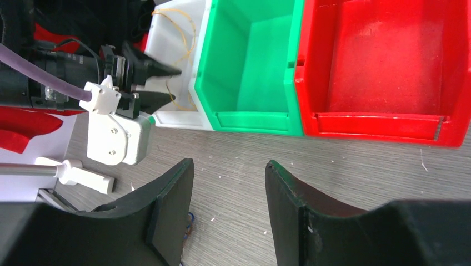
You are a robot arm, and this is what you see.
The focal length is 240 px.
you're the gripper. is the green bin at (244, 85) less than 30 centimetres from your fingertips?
yes
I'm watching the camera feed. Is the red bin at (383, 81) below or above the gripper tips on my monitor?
In the photo, the red bin at (383, 81) is above the gripper tips.
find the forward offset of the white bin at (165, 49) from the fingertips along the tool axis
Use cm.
26.7 centimetres from the fingertips.
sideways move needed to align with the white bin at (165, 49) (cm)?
Looks like 10.2 centimetres to the left.
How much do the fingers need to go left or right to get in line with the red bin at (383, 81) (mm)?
That's 156 millimetres to the right.
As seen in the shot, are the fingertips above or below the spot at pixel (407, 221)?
The fingertips appear above the spot at pixel (407, 221) in the shot.
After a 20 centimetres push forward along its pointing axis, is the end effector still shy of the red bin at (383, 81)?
no
